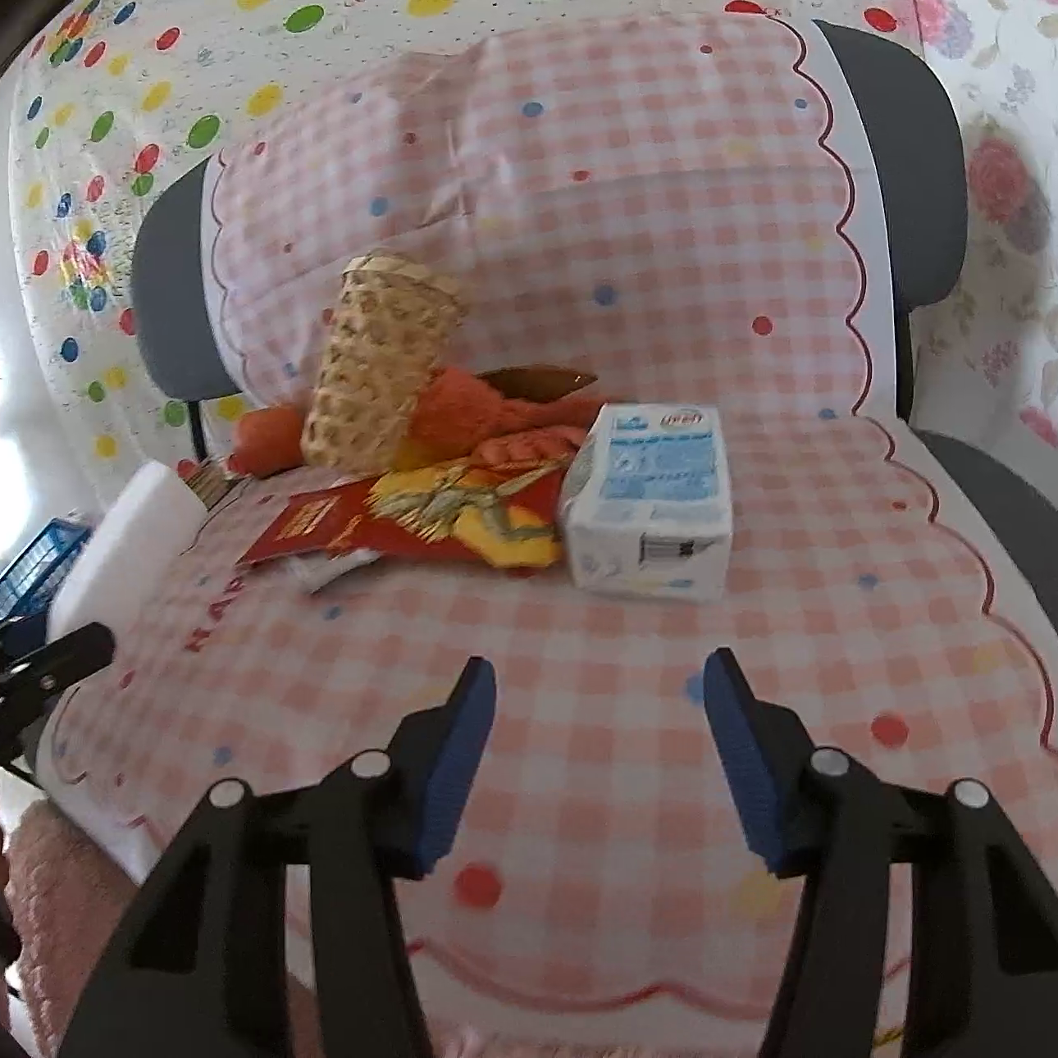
What's the minimum gripper opening that fits around the blue-and-white carton at (x=646, y=508), in metres? Tell me briefly. To grasp the blue-and-white carton at (x=646, y=508), the gripper must open about 0.07 m.
Can you tell how far the woven cup at (x=376, y=367) is from the camera, in metres? Tell me briefly. From the lens, the woven cup at (x=376, y=367) is about 0.27 m away.
Depth of the blue-and-white carton at (x=646, y=508) from the viewer, in metres? Tell me briefly. The blue-and-white carton at (x=646, y=508) has a depth from the camera of 0.21 m.
Could you tell me how far apart the woven cup at (x=376, y=367) and the blue-and-white carton at (x=646, y=508) really are, in metres? Tell me briefly. distance from the woven cup at (x=376, y=367) to the blue-and-white carton at (x=646, y=508) is roughly 0.19 m
